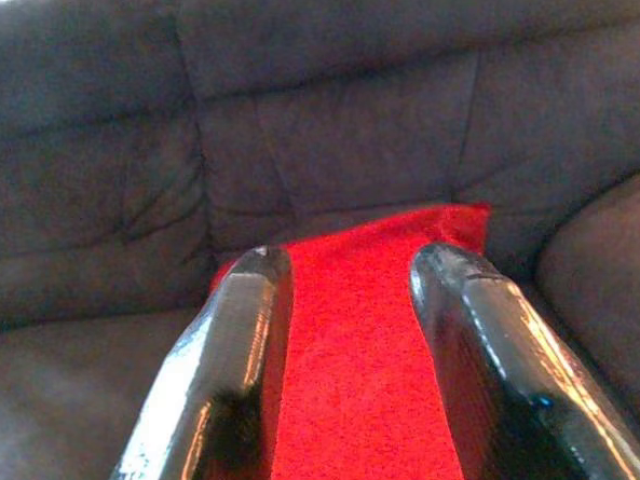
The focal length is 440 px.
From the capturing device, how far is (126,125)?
63.9 centimetres

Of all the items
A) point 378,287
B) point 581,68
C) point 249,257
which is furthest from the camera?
point 581,68

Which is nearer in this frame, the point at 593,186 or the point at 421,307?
the point at 421,307

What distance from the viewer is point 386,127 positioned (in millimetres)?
560

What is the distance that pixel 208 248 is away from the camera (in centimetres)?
65.3

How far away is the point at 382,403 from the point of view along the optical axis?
0.32 m

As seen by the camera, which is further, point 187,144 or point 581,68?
point 187,144

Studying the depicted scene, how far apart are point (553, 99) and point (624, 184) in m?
0.14

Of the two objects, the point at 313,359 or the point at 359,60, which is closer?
the point at 313,359

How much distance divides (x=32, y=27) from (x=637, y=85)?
77.4cm

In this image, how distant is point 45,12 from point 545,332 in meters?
0.73

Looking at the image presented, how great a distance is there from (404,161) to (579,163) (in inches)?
8.20

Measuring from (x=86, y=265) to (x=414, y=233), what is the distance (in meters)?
0.49

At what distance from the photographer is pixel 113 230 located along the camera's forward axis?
0.65 m

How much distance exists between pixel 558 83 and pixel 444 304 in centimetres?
54.7

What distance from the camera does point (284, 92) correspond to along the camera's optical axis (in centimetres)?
59.0

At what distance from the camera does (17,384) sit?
55.8cm

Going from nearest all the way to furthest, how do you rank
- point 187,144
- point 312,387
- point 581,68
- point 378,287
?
point 312,387 < point 378,287 < point 581,68 < point 187,144

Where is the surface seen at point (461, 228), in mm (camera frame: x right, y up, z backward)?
(164, 14, -504)

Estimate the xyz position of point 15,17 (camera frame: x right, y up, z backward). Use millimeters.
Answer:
(-413, 303, -597)

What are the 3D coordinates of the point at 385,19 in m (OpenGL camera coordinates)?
(0.081, 0.268, -0.526)

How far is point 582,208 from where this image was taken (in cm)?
53.3

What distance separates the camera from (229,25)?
561 mm
